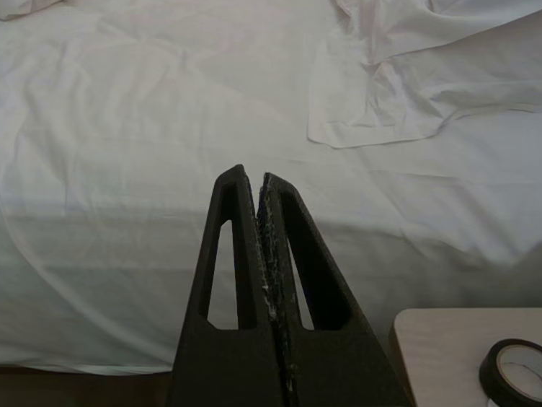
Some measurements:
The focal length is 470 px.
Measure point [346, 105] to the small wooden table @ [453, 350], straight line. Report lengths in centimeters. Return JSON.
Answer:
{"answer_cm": 23.7}
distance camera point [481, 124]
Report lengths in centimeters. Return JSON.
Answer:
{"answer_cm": 45.6}
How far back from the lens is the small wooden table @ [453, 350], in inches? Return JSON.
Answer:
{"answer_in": 14.4}
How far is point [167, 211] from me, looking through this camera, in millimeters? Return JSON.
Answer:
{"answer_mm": 392}
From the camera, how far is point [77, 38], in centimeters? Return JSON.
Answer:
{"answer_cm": 57.6}
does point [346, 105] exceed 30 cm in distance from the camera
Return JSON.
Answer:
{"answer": true}
